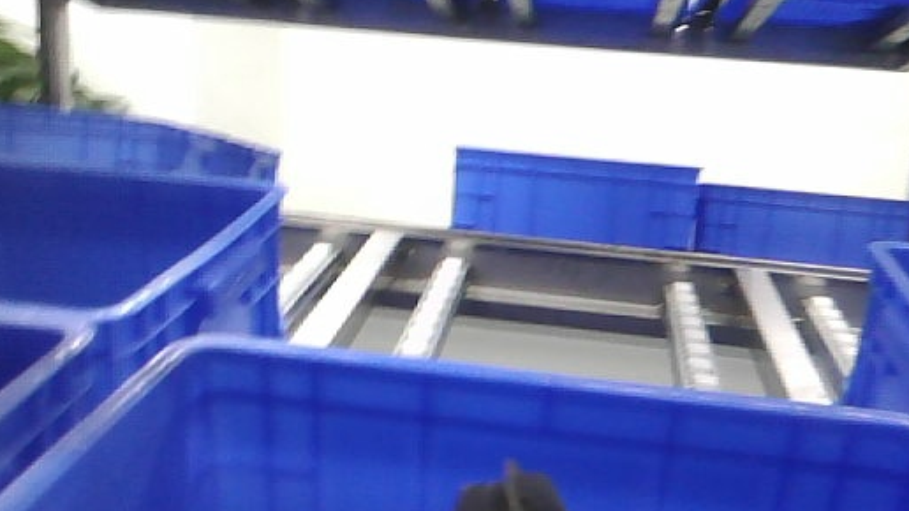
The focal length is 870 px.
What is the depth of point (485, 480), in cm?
50.7
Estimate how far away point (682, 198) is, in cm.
149.6
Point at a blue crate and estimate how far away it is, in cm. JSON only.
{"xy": [613, 203], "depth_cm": 151.3}
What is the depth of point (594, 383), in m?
0.48
